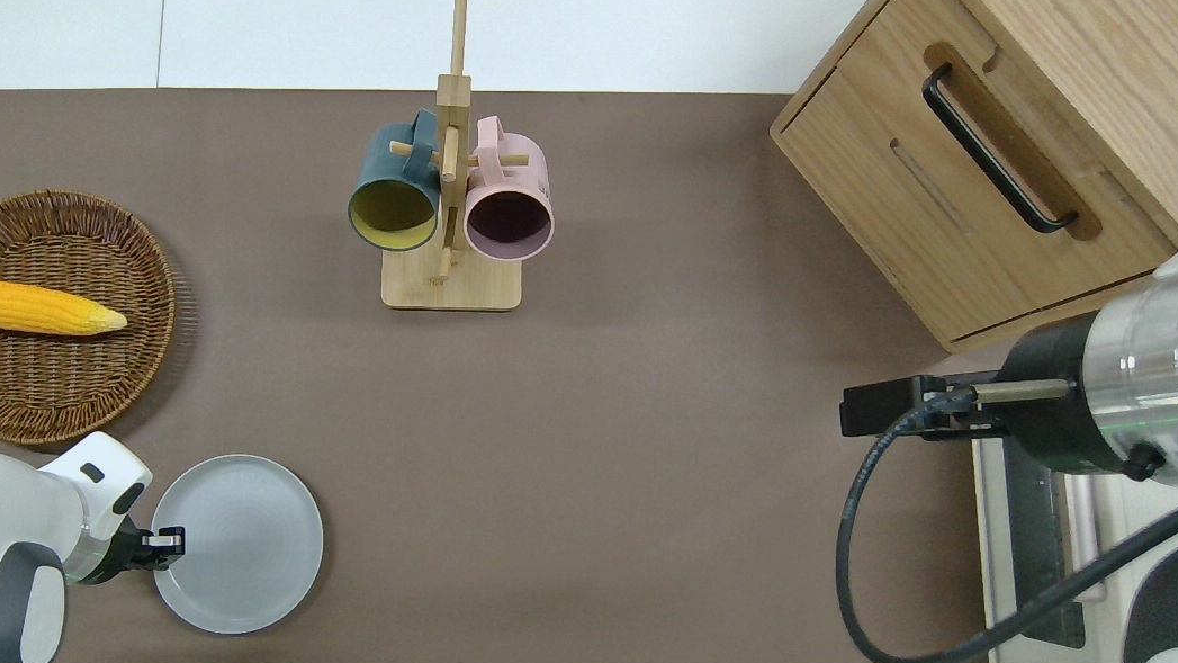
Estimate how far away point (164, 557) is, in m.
0.768
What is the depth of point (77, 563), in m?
0.621
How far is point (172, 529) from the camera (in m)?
0.748
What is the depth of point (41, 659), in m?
0.536
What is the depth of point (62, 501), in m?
0.598
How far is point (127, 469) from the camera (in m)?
0.650
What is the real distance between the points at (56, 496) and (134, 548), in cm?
12.9
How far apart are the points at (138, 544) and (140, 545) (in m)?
0.003
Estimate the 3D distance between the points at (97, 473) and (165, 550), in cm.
13.6
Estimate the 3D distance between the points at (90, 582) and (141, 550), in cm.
5.0
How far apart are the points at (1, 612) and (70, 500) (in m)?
0.116
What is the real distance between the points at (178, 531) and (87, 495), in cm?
12.9
